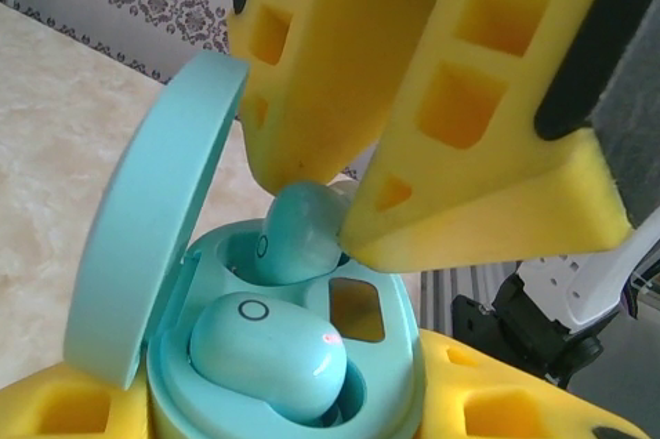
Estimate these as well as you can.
Q1. If the image were mirrored left-to-right, which side would the seated earbud at column 264, row 348 be on relative to the lid, right or left?
A1. left

Q2. If my eyes are on the lid and I'm where the camera is, should I glance right or left to spot the seated earbud at column 264, row 348?
A2. right

